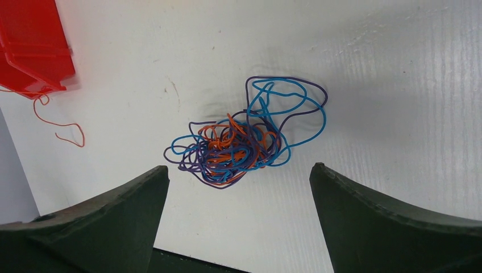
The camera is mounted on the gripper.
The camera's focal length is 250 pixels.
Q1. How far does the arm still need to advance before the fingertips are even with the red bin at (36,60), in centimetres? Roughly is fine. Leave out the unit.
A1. 22

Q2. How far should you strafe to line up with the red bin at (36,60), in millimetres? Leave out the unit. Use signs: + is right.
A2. -285

